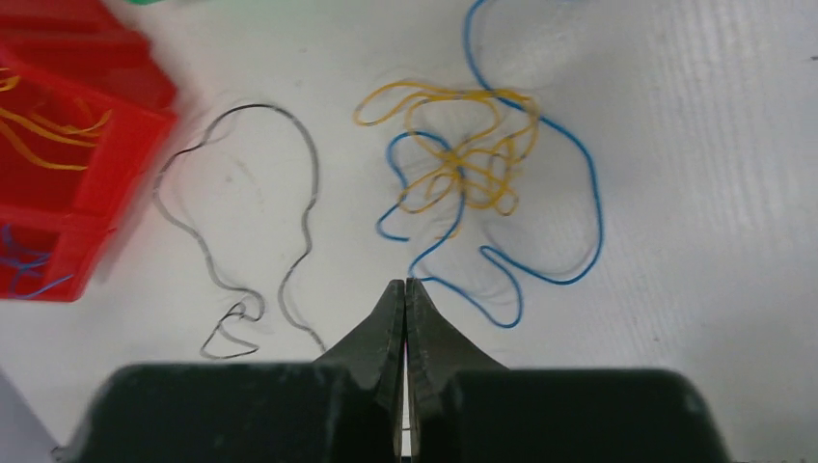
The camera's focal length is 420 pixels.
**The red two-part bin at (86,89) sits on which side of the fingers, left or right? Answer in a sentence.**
I'm going with left.

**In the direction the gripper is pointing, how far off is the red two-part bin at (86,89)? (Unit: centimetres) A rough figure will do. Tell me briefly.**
10 cm ahead.

